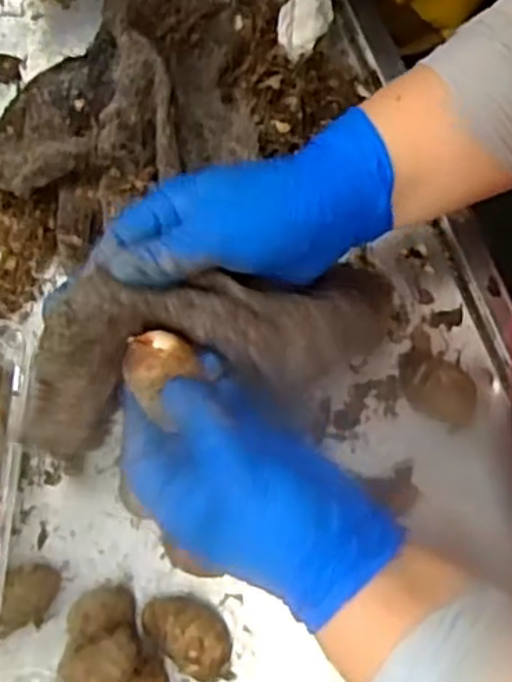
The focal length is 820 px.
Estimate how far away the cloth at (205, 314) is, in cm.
39.7
